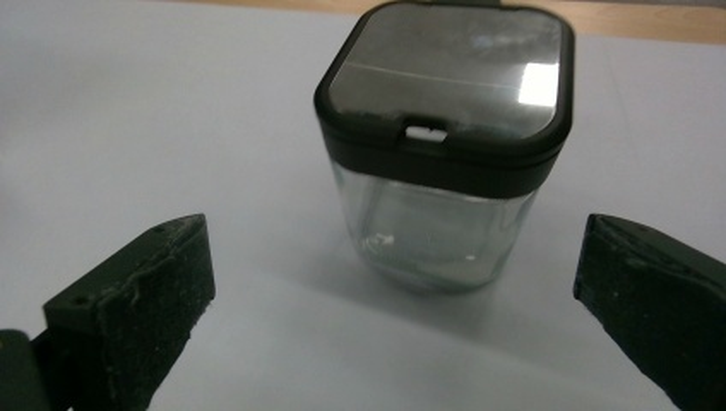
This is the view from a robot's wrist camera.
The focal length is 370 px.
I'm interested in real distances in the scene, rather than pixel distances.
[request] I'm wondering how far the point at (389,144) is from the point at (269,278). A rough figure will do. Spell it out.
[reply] ten centimetres
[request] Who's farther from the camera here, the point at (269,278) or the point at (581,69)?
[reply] the point at (581,69)
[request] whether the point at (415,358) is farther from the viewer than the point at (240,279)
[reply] no
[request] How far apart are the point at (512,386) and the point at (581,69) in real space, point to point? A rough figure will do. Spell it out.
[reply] twenty-one centimetres
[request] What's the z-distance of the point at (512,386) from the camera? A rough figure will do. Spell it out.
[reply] fourteen centimetres
